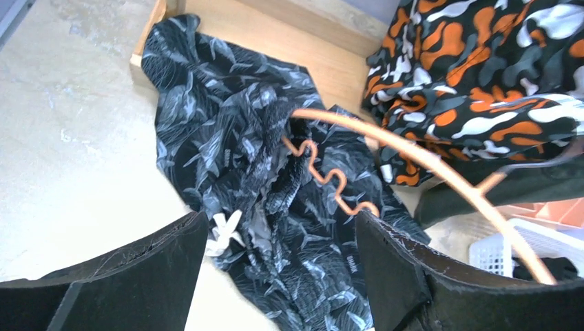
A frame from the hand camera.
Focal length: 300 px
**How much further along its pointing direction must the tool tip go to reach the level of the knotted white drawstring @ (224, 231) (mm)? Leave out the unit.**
109

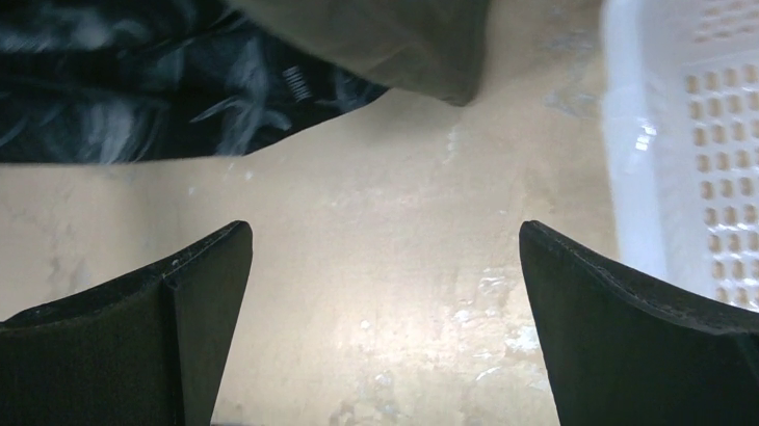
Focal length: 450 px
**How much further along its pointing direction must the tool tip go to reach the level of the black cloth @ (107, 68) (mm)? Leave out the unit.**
104

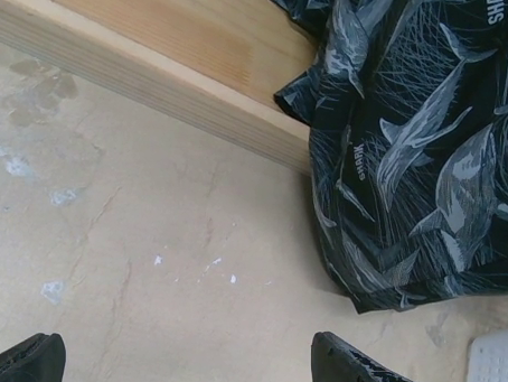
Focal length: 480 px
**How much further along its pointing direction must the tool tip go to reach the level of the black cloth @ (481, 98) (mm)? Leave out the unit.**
161

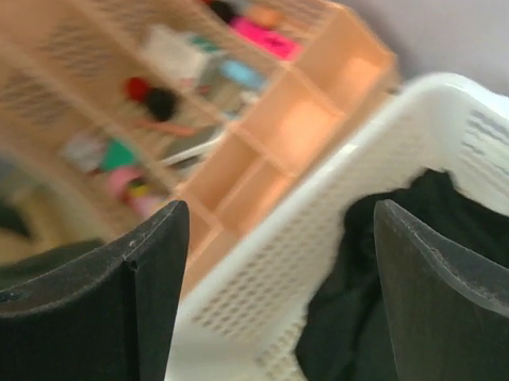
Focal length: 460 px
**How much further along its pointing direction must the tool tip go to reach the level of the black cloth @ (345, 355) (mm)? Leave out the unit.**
18

